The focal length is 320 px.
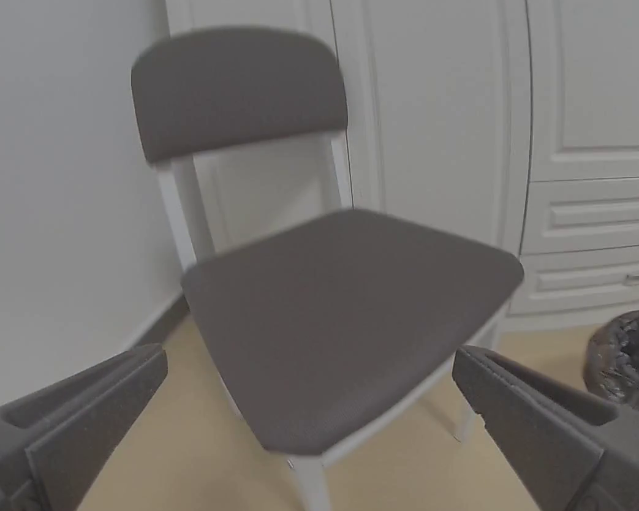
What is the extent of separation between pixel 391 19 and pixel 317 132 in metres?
0.276

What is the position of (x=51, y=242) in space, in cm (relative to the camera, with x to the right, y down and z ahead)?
(-59.0, -0.5, 57.0)

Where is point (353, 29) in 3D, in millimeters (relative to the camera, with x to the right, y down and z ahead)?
(73, -445, 529)

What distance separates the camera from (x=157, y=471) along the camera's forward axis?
588mm

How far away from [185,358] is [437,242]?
0.788m

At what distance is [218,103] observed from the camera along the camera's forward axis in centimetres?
43.5

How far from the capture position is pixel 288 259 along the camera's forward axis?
0.474 m

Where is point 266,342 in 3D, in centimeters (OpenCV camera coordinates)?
(-5.3, 8.9, 32.2)

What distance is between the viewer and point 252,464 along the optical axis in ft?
2.012

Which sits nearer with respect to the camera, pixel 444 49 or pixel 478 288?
pixel 478 288

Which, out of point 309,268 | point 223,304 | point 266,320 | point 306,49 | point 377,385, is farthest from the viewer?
point 306,49

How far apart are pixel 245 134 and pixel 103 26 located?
60.3 centimetres

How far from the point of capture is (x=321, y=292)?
393 millimetres

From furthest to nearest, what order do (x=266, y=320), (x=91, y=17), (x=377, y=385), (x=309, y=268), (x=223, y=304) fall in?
(x=91, y=17)
(x=309, y=268)
(x=223, y=304)
(x=266, y=320)
(x=377, y=385)

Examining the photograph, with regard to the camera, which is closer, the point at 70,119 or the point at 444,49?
the point at 444,49

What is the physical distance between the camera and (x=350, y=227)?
0.554 metres

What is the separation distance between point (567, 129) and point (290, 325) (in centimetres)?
67.8

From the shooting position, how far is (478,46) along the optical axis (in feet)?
1.633

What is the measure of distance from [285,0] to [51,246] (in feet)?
2.435

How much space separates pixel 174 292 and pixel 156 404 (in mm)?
377

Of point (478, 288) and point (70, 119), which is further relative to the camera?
point (70, 119)

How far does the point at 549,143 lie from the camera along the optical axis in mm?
561

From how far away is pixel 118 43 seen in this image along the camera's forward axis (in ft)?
2.115
